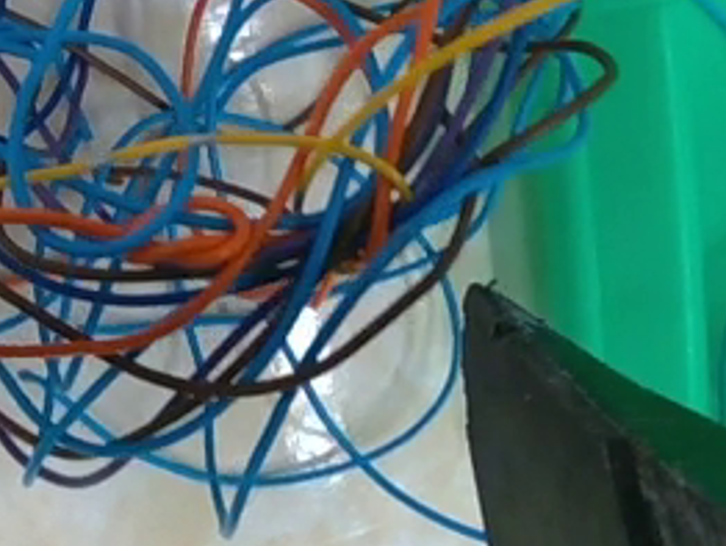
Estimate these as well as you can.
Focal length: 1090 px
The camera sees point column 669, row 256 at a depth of 9 inches.
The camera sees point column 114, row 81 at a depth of 8 inches.
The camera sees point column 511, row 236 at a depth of 10 inches.
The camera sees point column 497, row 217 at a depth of 10 inches.
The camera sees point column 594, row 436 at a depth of 4 inches.
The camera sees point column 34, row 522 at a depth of 8 inches.
